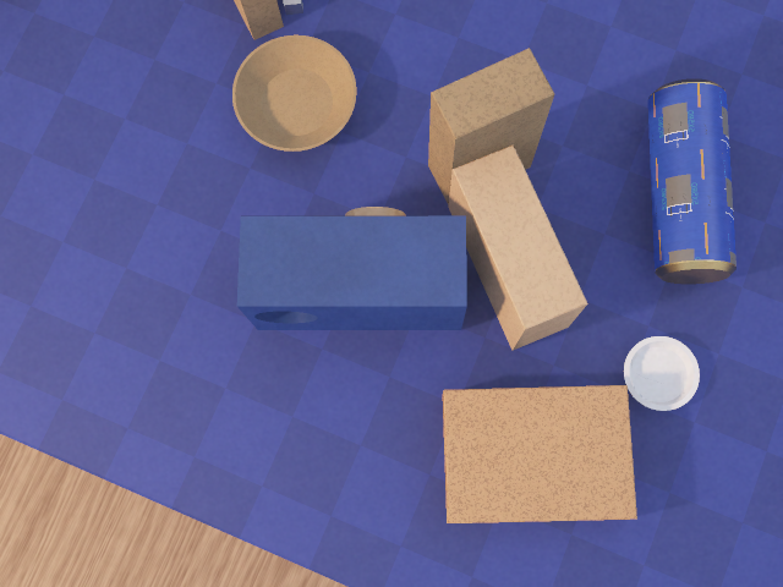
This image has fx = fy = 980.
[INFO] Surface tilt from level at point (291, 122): 0°
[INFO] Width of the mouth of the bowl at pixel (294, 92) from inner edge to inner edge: 8.5 centimeters
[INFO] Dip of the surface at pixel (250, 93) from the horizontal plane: 45°
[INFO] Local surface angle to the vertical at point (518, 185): 90°
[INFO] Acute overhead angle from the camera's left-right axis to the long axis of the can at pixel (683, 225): 89°
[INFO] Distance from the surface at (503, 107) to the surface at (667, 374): 22.7 centimeters
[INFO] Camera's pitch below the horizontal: 77°
